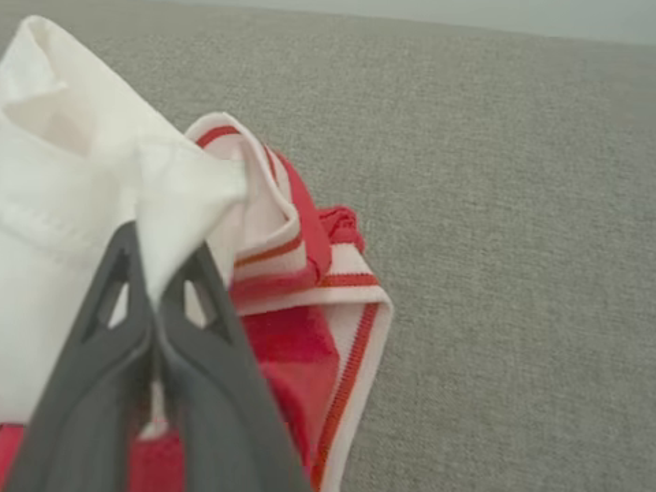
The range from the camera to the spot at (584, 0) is 0.50 m.
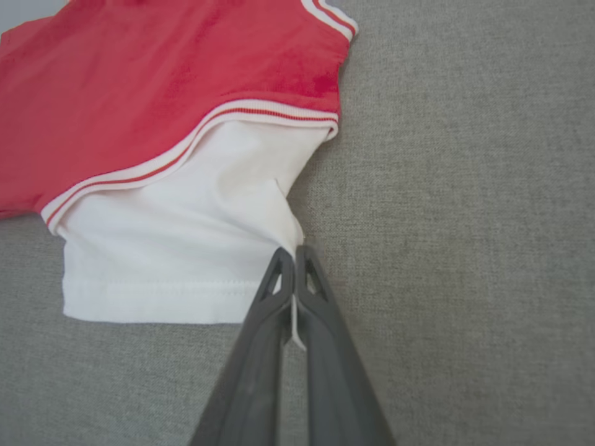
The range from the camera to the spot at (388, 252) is 0.12 m.
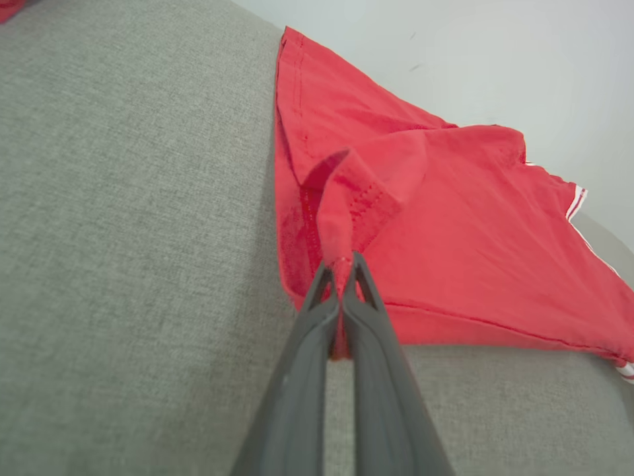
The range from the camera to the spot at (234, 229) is 0.14 m.
